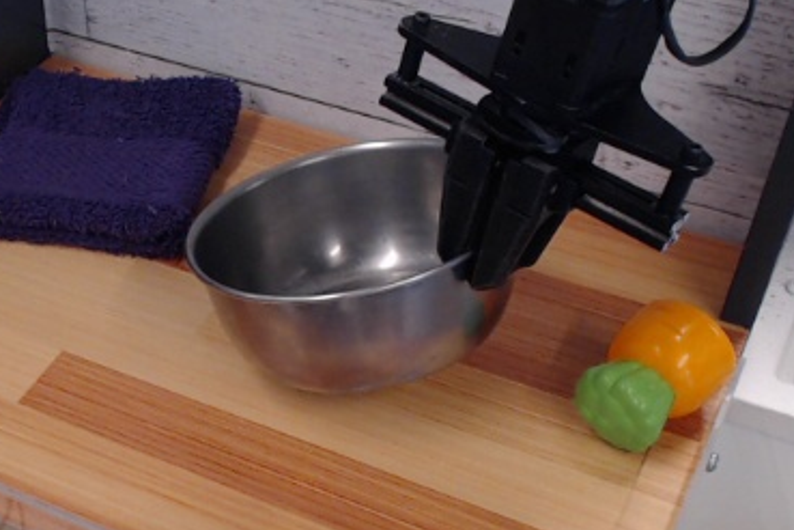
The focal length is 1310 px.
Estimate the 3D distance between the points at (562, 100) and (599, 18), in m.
0.026
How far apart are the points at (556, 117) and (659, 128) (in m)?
0.029
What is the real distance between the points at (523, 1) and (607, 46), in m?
0.026
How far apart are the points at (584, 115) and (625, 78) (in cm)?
2.4
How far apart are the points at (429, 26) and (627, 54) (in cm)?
6.0
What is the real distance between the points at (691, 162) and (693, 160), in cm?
0.2
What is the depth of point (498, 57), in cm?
37.5
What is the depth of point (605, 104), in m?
0.374
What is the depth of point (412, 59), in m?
0.404
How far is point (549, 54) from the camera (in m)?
0.362
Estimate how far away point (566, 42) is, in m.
0.357
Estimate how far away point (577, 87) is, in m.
0.361
